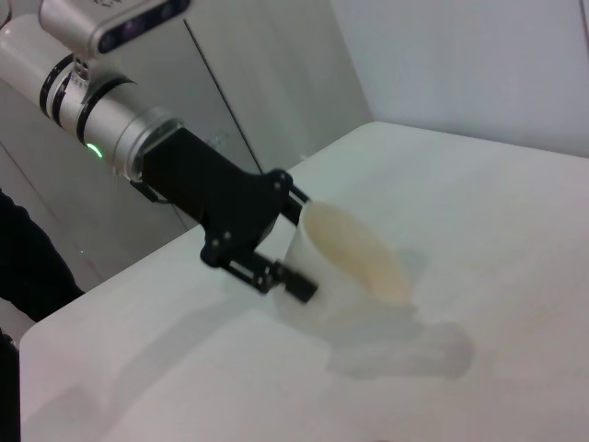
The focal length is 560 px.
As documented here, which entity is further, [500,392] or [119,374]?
[119,374]

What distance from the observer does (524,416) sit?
34.4 cm

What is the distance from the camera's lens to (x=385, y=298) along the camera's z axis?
398 mm

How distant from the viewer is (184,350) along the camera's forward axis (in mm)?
542

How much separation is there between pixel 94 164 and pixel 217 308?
3.501 ft

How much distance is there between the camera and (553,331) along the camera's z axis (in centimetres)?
39.0

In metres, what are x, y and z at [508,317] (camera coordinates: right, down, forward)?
(0.154, 0.070, 0.417)

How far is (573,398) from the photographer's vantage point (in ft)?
1.12

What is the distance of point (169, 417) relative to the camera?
470mm

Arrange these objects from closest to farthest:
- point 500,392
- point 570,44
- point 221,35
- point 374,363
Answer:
point 500,392, point 374,363, point 570,44, point 221,35

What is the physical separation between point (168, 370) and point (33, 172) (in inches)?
44.54

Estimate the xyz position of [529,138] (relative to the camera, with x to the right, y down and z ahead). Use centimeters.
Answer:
(24.7, -9.1, 60.7)

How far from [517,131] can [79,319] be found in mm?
555

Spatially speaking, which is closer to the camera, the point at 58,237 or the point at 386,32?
the point at 386,32

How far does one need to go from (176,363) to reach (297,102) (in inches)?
33.00

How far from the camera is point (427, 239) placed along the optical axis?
1.769ft

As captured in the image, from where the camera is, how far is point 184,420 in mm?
459

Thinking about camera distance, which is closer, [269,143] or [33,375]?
[33,375]

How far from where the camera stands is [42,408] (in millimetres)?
554

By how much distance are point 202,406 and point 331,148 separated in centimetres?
47.4

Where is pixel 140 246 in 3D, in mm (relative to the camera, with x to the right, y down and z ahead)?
(-469, 70, 1636)

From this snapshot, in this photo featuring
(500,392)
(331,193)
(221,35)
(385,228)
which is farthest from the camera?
(221,35)

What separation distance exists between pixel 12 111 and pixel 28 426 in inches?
42.46
